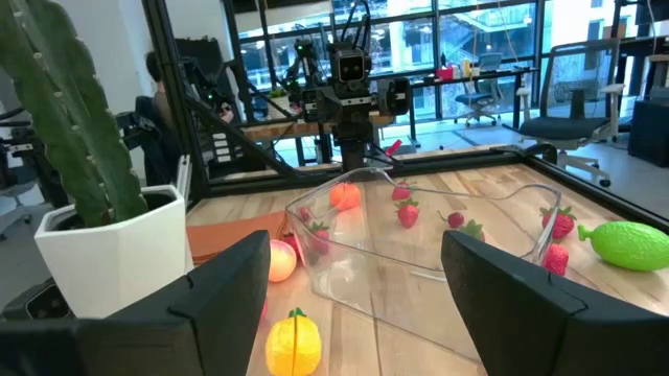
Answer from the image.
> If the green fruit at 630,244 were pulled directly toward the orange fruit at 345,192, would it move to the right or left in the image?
left
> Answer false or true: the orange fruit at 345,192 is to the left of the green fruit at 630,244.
true
